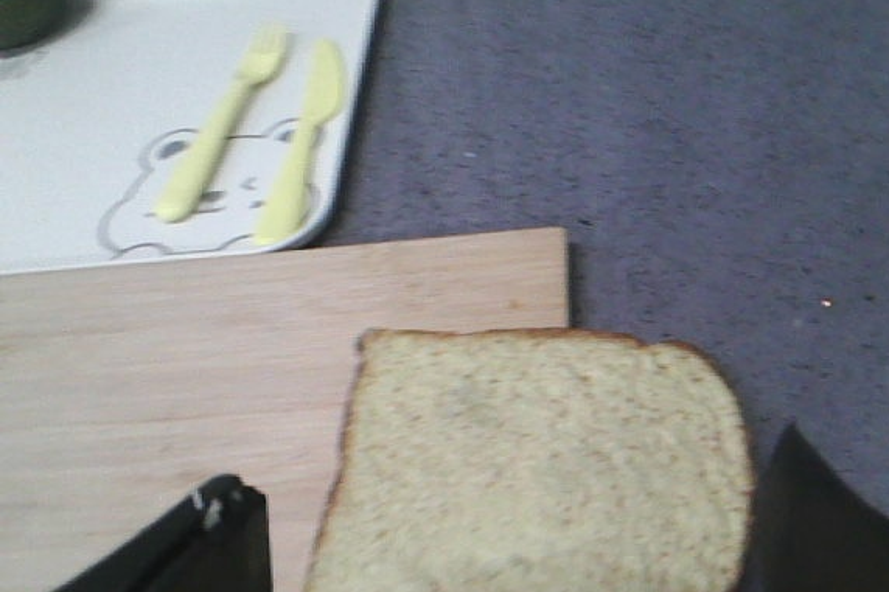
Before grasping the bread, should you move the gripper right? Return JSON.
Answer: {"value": true}
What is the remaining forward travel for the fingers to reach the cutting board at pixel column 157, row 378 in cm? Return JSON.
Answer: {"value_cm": 19.7}
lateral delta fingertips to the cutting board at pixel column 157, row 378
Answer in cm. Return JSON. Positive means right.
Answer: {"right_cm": -14.6}
